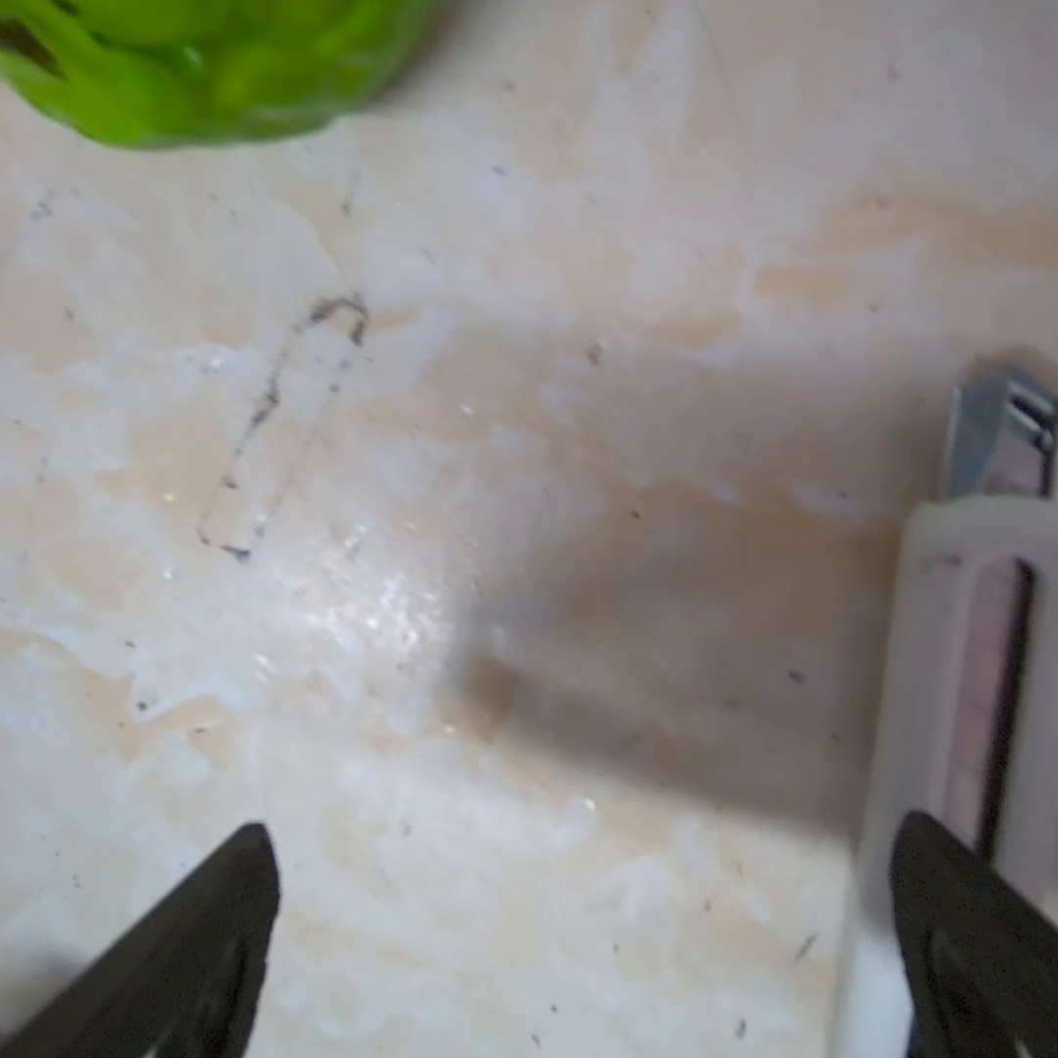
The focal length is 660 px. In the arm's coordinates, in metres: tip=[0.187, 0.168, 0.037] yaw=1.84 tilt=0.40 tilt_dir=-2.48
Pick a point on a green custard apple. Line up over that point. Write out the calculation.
Green custard apple: pixel (175, 29)
Where the gripper would land: (603, 757)
Offset right in the picture ≈ -0.045 m
Offset up in the picture ≈ 0.102 m
Picture right, in the arm's axes = (cos(yaw), sin(yaw)) = (cos(1.84), sin(1.84)) = (-0.266, 0.964)
Picture up, in the arm's axes = (-sin(yaw), cos(yaw)) = (-0.964, -0.266)
Move = offset right × picture right + offset up × picture up = -0.045 × (-0.266, 0.964) + 0.102 × (-0.964, -0.266) = (-0.086, -0.071) m
Target = tip + move = (0.187, 0.168) + (-0.086, -0.071) = (0.101, 0.097) m
Length of the move = √((-0.086)² + (-0.071)²) = 0.112 m
Lined up already (within 0.02 m)? 0.112 ≥ 0.02, so no
